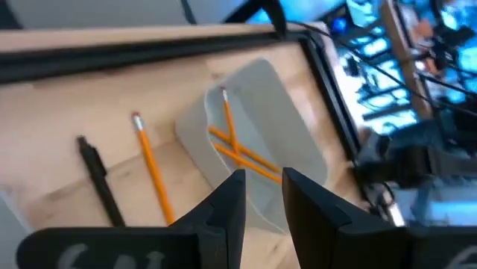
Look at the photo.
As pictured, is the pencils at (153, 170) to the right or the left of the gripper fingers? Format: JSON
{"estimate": "left"}
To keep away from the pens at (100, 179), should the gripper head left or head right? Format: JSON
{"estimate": "right"}
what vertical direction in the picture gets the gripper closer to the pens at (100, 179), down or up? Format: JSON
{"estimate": "down"}
